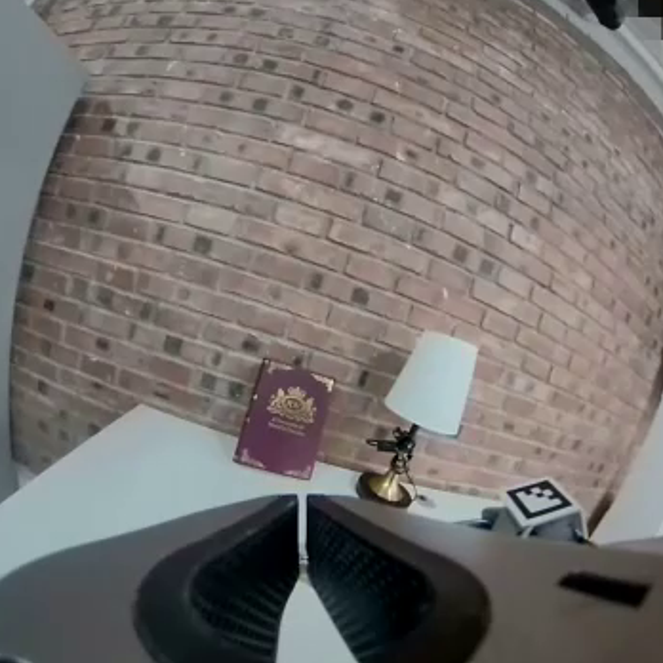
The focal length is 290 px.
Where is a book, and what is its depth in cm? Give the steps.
Location: (286, 414)
Endpoints: (271, 472), (298, 369)
Apparent size = sqrt((298 - 271)^2 + (472 - 369)^2) = 106 px
True size ≈ 21.7 cm
Depth = focal length * true size / apparent size = 290 * 21.7 / 106 = 59.4 cm
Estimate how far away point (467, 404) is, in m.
0.67
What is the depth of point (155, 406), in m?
0.65
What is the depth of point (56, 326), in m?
0.61
